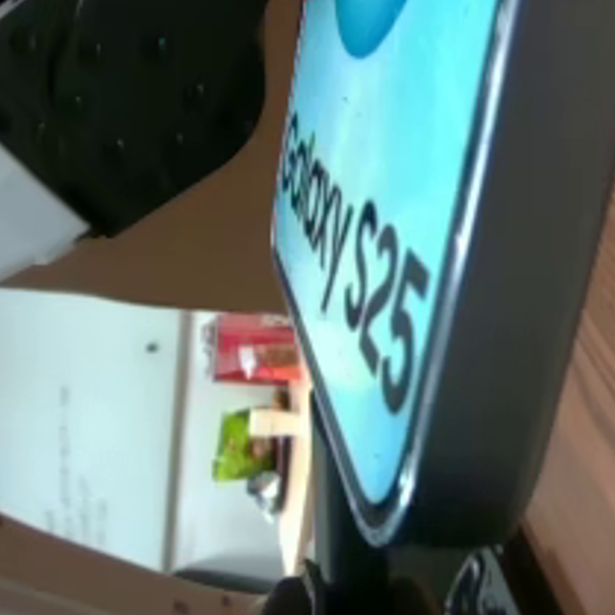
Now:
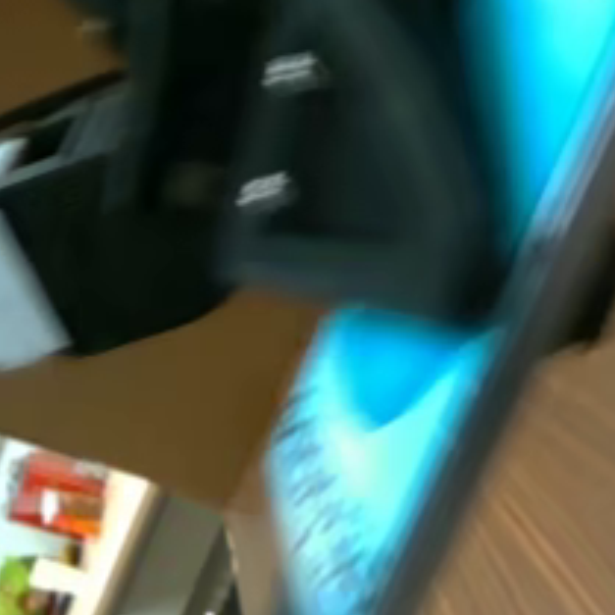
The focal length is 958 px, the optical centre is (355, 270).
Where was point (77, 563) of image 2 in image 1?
[288, 407]
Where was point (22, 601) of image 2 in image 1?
[248, 451]
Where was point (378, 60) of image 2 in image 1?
out of view
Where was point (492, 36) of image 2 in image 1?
out of view
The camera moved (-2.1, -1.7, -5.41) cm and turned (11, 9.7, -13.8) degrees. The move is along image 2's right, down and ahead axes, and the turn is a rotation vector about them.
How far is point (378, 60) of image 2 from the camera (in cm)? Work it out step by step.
Same point in image 1: out of view, so can't triangulate
Depth by eye ≈ 13.0 cm
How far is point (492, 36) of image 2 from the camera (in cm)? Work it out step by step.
Same point in image 1: out of view, so can't triangulate
Depth by eye ≈ 14.0 cm
